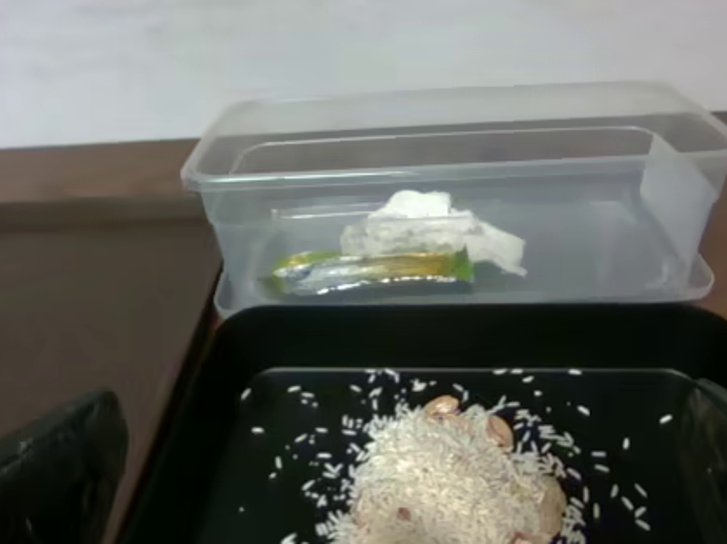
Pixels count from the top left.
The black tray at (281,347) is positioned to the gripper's left.
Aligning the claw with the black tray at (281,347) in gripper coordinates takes 6.4 cm to the left and 12.5 cm down.
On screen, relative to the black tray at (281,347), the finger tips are lower.
